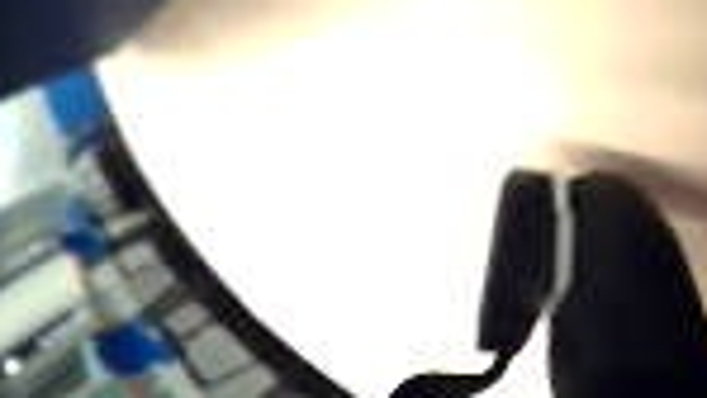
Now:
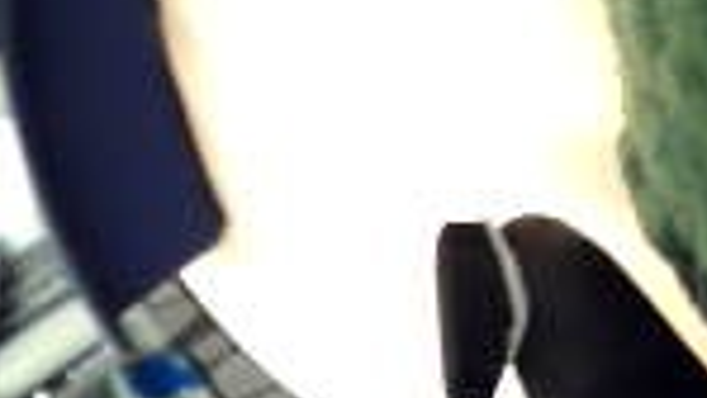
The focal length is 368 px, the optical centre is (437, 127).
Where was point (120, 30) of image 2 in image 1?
out of view
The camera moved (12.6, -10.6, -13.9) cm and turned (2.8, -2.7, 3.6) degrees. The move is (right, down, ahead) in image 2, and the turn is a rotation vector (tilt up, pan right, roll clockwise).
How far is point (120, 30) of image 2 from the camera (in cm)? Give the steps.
Match in image 1: out of view, so can't triangulate
Estimated depth ≈ 14.7 cm
